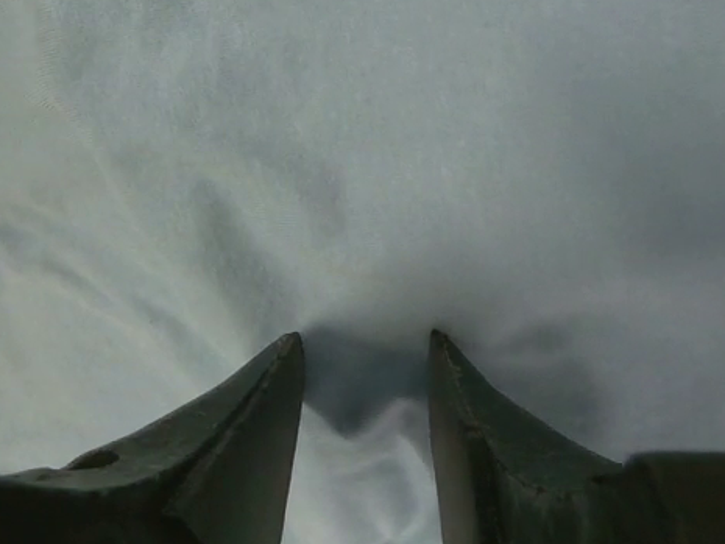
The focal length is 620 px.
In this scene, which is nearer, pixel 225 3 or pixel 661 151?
pixel 661 151

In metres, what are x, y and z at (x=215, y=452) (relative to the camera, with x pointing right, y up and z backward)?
(-0.019, -0.023, -0.079)

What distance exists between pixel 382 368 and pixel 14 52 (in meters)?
0.130

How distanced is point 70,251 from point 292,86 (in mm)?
99

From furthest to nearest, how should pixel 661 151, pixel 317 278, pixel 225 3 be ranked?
pixel 317 278
pixel 225 3
pixel 661 151

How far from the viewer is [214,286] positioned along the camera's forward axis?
0.580ft

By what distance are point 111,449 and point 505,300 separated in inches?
3.51

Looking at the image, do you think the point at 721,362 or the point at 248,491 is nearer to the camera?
the point at 248,491

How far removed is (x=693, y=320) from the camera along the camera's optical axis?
0.133 metres

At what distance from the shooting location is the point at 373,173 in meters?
0.145

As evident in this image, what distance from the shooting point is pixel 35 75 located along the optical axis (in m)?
0.168

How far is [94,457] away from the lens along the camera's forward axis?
0.255 ft

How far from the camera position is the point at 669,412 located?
146 mm

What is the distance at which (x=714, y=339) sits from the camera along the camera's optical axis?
0.134m

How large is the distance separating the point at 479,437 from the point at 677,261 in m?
0.071

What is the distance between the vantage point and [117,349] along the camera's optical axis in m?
0.211

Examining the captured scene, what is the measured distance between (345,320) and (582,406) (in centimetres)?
6.3

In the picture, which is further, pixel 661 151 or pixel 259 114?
pixel 259 114

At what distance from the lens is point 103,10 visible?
5.86 inches

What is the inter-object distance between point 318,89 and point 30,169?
101mm

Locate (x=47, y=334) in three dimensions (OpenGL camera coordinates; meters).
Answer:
(-0.112, -0.022, -0.220)

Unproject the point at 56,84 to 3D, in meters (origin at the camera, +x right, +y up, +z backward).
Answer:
(-0.082, 0.050, -0.167)

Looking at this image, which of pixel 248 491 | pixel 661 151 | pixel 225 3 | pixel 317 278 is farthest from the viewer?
pixel 317 278
